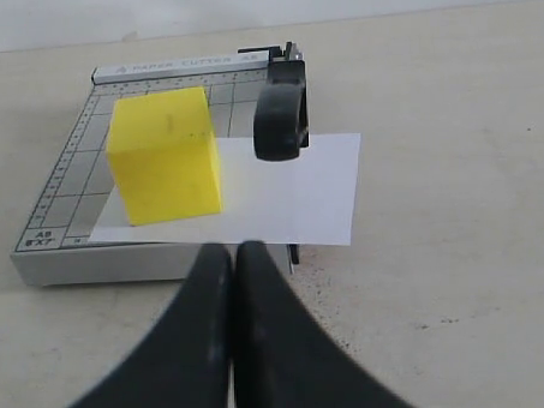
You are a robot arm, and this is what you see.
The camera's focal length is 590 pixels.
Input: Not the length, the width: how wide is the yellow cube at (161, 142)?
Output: 6.4 centimetres
